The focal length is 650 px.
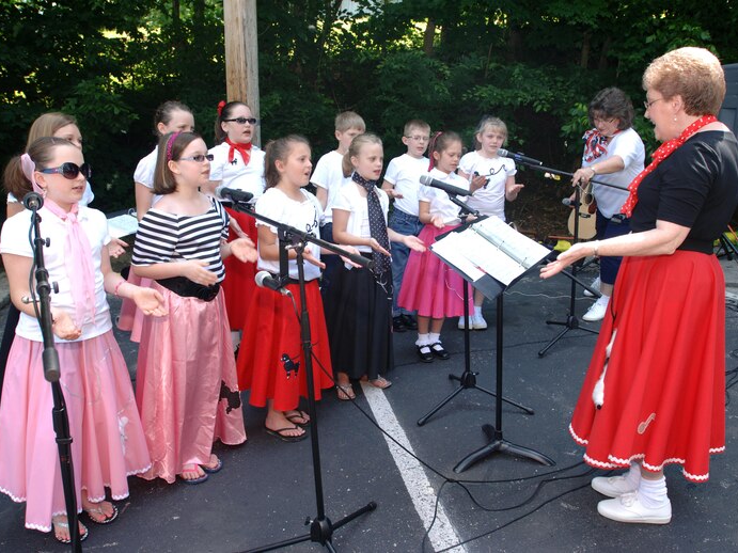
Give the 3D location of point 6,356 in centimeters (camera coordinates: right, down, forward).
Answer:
(-177, 39, 313)

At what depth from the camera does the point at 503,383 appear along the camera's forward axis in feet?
15.3

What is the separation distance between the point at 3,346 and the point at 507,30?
902cm

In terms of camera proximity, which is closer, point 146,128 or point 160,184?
point 160,184

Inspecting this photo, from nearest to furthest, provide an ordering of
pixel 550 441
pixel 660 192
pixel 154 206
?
pixel 660 192, pixel 154 206, pixel 550 441

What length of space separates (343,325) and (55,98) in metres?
6.58

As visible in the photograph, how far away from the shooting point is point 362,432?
3951 mm

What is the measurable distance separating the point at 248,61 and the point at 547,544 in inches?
197

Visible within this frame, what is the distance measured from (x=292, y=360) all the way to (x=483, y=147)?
288 cm

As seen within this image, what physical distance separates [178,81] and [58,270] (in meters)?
7.23

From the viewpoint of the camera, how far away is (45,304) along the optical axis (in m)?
2.04

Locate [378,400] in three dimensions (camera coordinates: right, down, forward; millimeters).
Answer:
(64, 844, 4389)

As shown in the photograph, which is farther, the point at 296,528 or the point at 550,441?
the point at 550,441

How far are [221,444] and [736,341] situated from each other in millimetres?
4305

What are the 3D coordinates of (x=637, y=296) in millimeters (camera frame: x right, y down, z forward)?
(1200, 88, 2918)

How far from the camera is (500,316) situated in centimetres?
339

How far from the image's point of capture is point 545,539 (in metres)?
2.97

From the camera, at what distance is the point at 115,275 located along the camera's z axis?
3.07 meters

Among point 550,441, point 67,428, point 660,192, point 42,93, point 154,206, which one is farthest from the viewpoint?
point 42,93

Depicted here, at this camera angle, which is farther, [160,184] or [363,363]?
[363,363]

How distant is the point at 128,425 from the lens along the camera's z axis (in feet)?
10.1

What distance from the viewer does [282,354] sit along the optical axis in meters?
3.70

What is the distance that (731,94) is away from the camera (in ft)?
23.2
